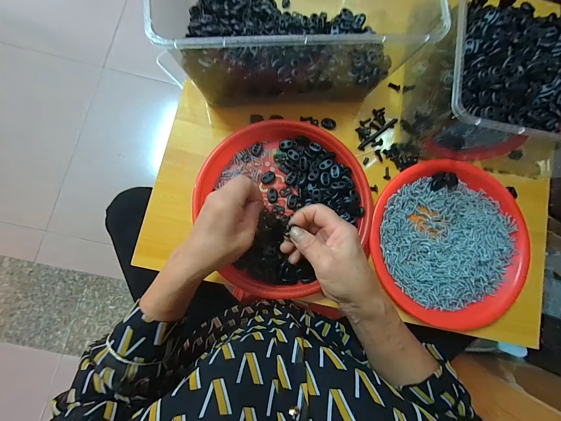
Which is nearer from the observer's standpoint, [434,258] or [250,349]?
[250,349]

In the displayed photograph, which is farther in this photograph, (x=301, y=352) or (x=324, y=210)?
(x=324, y=210)

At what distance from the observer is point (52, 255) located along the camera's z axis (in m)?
0.817

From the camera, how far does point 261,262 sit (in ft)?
1.102

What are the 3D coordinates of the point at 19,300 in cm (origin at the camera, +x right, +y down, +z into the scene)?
(-83.9, 29.0, 79.5)

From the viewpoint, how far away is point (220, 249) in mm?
240

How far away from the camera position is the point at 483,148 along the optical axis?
367mm

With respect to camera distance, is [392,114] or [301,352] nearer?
[301,352]

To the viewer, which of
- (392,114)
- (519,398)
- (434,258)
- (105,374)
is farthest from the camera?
(519,398)

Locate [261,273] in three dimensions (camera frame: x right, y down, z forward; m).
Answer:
(-0.026, 0.086, 0.333)

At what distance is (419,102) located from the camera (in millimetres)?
383

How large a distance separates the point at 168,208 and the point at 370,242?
28.8 centimetres

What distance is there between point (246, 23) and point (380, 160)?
27.3 centimetres

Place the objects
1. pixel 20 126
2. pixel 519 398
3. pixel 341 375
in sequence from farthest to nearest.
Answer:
pixel 20 126, pixel 519 398, pixel 341 375

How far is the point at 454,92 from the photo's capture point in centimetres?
23.9

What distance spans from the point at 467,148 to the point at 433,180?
0.229 feet

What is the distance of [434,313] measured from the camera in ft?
1.129

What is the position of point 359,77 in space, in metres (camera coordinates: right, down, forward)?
(0.105, -0.177, 0.329)

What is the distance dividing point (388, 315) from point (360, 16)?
17.07 inches

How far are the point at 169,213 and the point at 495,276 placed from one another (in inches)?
18.46

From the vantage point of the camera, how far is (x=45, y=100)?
3.884 feet

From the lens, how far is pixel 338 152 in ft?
1.162

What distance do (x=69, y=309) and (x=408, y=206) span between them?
1.024 metres
